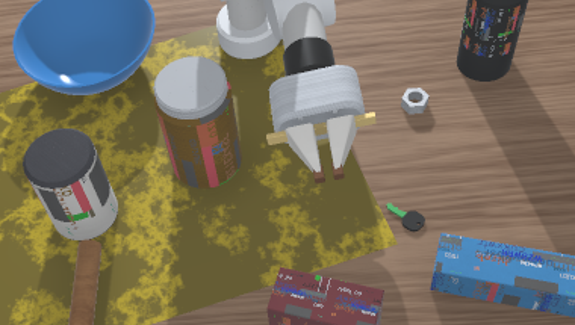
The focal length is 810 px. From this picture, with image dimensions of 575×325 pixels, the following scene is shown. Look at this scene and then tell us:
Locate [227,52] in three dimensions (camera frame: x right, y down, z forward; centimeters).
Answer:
(-7.4, -13.4, 99.3)

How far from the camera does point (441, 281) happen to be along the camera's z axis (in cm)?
78.3

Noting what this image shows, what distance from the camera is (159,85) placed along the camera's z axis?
0.798 metres

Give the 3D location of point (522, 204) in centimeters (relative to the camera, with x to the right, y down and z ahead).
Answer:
(23.9, 4.4, 85.4)

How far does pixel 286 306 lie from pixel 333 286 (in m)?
0.040

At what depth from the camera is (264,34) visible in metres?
0.969

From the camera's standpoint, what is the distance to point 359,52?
0.990 metres

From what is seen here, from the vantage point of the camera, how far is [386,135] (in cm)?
91.6

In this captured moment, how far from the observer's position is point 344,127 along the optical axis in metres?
0.787

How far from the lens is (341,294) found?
62.1 cm

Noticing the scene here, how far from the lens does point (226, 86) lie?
0.798 meters

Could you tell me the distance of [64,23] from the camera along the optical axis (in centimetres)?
101.7

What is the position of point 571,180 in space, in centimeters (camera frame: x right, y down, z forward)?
(29.0, 2.0, 86.8)
